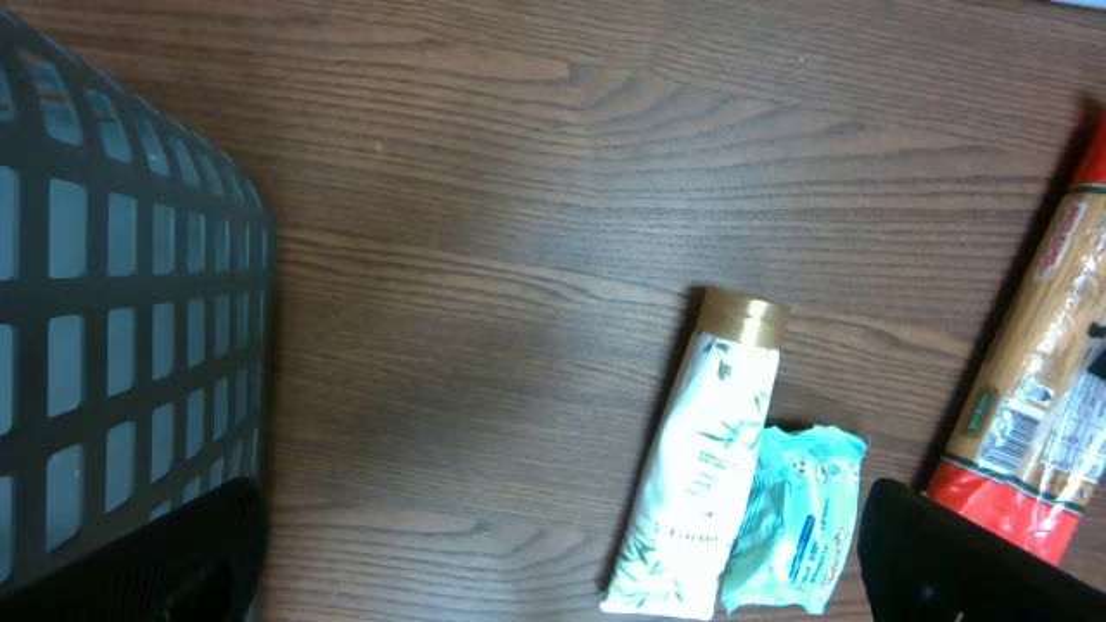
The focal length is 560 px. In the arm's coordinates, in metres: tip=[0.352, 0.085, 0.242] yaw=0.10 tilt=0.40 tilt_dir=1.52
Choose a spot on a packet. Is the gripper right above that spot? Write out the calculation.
Packet: pixel (788, 555)
Going straight down, the gripper lands at: (528, 344)
Error right in the image: about 0.155 m
Error up in the image: about -0.121 m
Image right, in the arm's axes = (cos(yaw), sin(yaw)) = (cos(0.10), sin(0.10)) = (0.995, 0.100)
Image up, in the arm's axes = (-sin(yaw), cos(yaw)) = (-0.100, 0.995)
Move = error right * image right + error up * image up = 0.155 * (0.995, 0.100) + (-0.121) * (-0.100, 0.995) = (0.166, -0.105) m
Goal = tip + move = (0.352, 0.085) + (0.166, -0.105) = (0.518, -0.020) m
Distance to move = sqrt(0.166^2 + (-0.105)^2) = 0.196 m
Lined up (within 0.02 m)? 0.196 >= 0.02, so no
